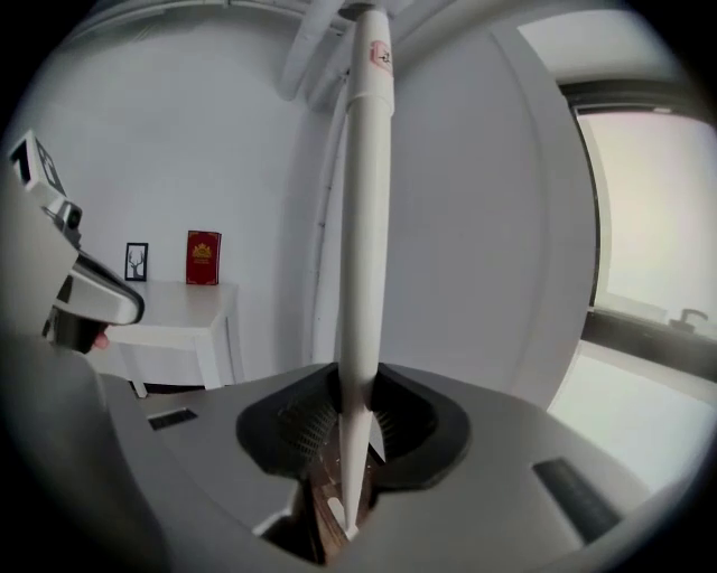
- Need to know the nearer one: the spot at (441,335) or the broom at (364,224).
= broom at (364,224)
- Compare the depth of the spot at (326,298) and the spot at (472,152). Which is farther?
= spot at (326,298)
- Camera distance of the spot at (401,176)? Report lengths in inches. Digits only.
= 22.7
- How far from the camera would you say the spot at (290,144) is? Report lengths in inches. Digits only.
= 31.6
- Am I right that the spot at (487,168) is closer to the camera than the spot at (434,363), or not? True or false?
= true
